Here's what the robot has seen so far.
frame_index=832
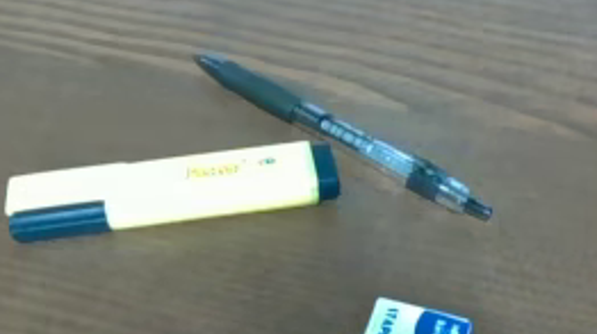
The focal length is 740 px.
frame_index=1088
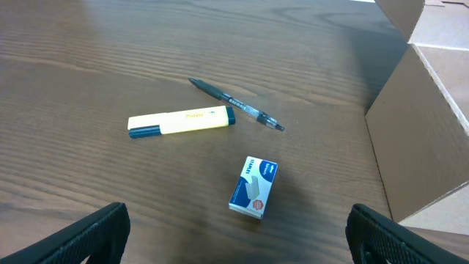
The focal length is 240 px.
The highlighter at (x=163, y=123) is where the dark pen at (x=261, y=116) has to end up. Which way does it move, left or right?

left

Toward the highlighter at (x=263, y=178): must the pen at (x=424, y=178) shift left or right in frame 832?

left

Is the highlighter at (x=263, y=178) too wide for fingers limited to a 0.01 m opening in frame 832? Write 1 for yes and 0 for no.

1

